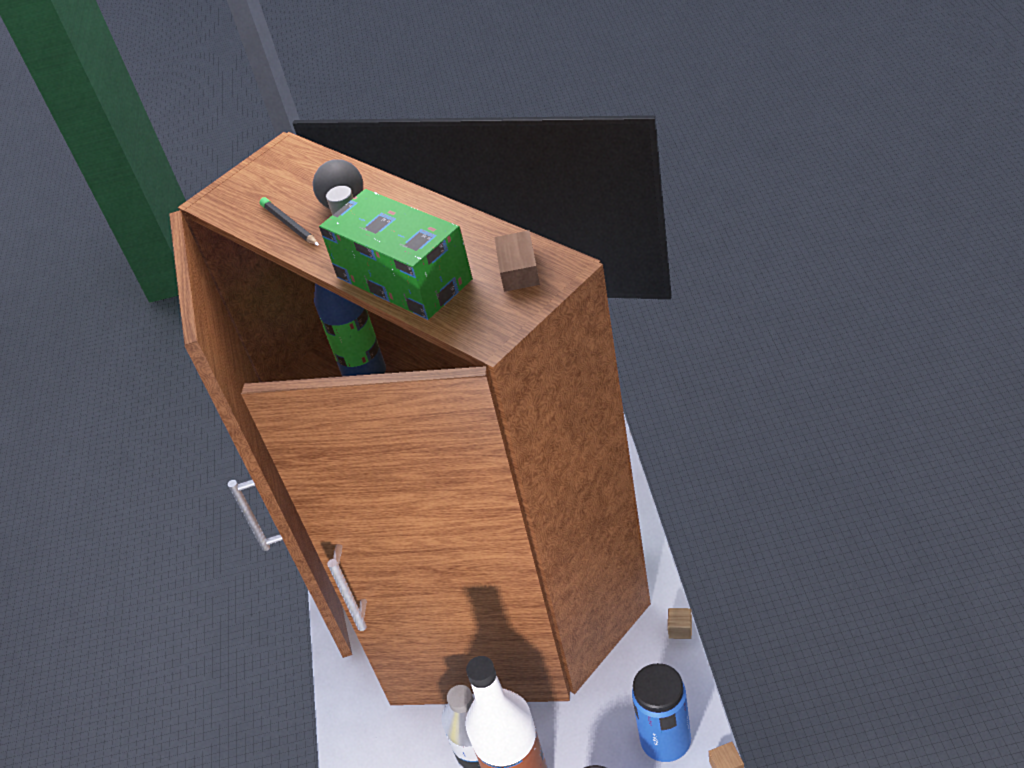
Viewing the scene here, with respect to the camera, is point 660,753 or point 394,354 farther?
point 394,354

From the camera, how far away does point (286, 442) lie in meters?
1.197

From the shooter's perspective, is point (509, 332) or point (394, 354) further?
point (394, 354)

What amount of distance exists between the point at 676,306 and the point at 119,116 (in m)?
1.627

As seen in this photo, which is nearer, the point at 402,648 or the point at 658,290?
the point at 402,648

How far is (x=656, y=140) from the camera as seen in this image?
166.4 centimetres

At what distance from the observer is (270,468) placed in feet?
4.723

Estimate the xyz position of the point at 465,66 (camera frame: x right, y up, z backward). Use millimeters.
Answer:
(-168, 1147, -4240)

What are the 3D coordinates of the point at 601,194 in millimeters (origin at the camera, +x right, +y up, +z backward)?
(134, 283, -1756)

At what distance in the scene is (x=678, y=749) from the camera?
144.7cm

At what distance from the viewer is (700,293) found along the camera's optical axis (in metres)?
3.210

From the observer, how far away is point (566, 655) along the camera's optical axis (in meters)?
1.489

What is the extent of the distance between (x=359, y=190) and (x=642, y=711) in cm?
69.0

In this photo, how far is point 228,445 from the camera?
3.103m

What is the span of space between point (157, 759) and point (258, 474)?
54.96 inches

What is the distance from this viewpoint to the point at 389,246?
1154 mm

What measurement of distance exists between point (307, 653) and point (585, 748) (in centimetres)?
124.6

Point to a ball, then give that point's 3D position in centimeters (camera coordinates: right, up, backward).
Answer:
(336, 178), at (-19.3, 22.6, -128.8)
